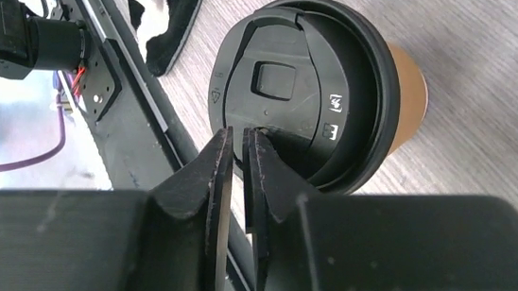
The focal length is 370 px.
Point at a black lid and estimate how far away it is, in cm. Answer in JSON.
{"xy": [305, 72], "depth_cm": 13.6}
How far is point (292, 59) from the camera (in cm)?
14.0
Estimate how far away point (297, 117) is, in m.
0.138
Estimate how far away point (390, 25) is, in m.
0.224
